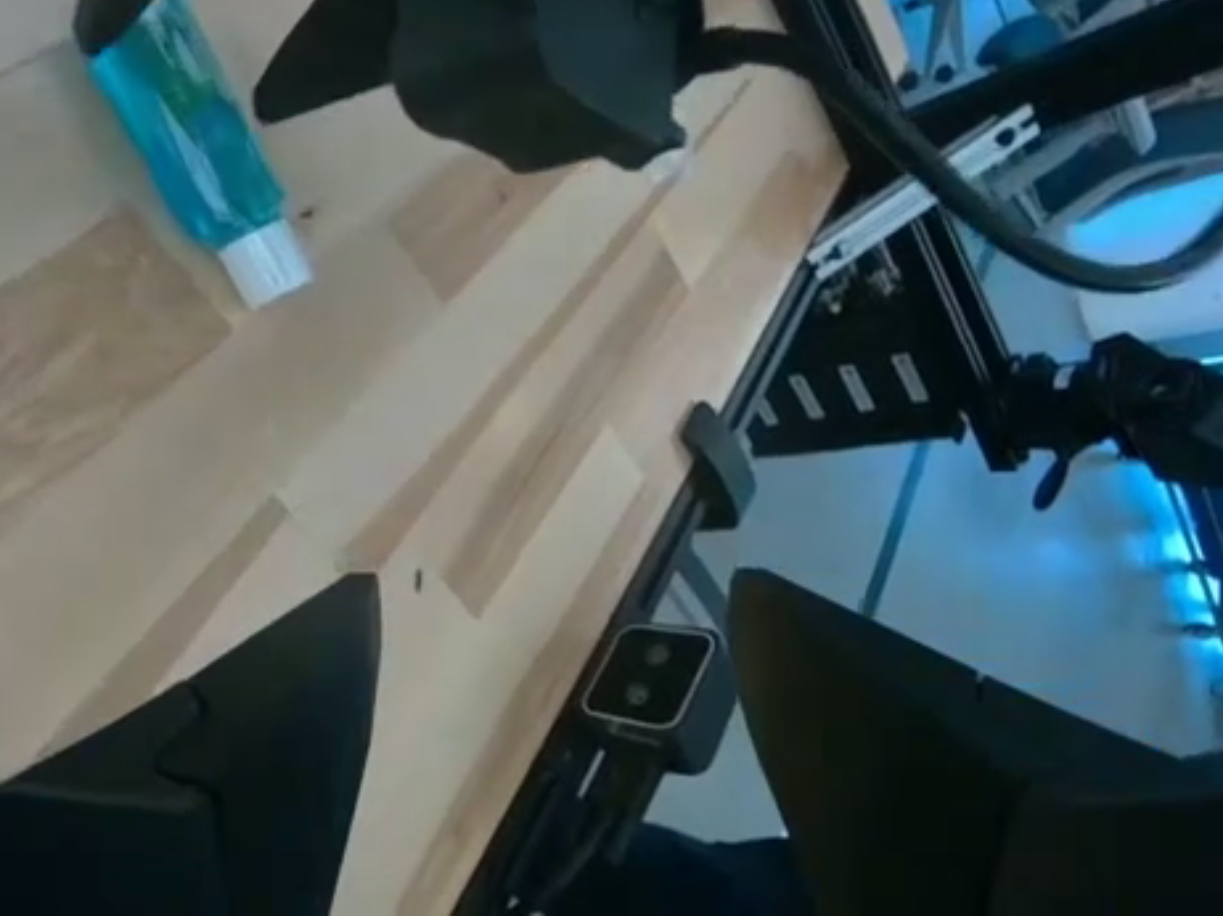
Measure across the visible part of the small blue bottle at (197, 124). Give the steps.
Real size ≈ 3.0 cm
Opposite edges: (141, 152), (237, 105)
Apparent size = √((237 - 141)² + (152 - 105)²) = 107 px
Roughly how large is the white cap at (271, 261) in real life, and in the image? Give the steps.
Real size ≈ 2.2 cm
Opposite edges: (233, 280), (300, 247)
Apparent size = √((300 - 233)² + (280 - 247)²) = 75 px
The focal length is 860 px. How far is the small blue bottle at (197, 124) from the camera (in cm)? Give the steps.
Distance from the camera = focal length · real size / apparent size = 860 · 3.0 / 107 = 24.1 cm
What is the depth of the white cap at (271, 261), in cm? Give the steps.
Distance from the camera = focal length · real size / apparent size = 860 · 2.2 / 75 = 25.2 cm
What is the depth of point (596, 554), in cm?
35.6
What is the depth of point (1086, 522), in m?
3.81
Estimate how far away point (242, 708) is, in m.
0.07
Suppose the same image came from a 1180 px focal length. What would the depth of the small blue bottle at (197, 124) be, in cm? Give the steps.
Distance from the camera = focal length · real size / apparent size = 1180 · 3.0 / 107 = 33.1 cm
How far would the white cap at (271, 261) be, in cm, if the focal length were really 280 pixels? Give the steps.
Distance from the camera = focal length · real size / apparent size = 280 · 2.2 / 75 = 8.2 cm
